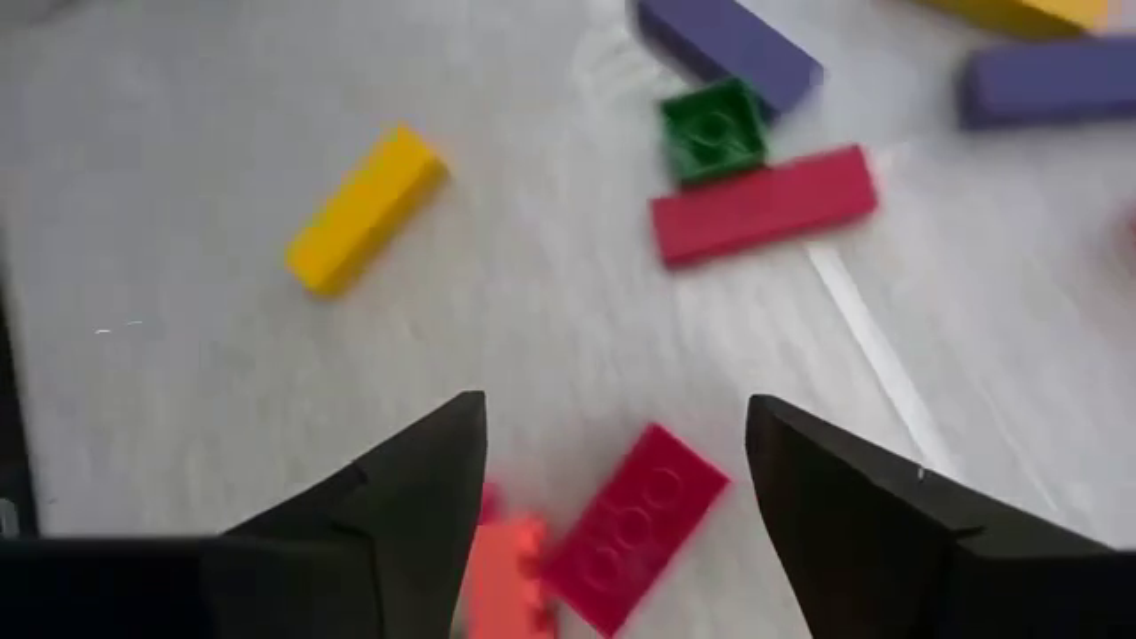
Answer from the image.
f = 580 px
Operator: Would you mind estimating how wide the red long block at <810, 194> is? (in cm)
Robot: 2.4 centimetres
Operator: Would you mind estimating how wide the small green block at <712, 121> is? (in cm)
Robot: 3.3 centimetres
Operator: For the log: distance between the red long block at <810, 194> and the small green block at <712, 121>? (in cm)
Robot: 4.3 centimetres
Operator: Need the red long block at <810, 194>'s length. (in cm)
Robot: 7.4 centimetres
Operator: What is the depth value of the small red block at <652, 503>? (in cm)
Robot: 18.5 centimetres
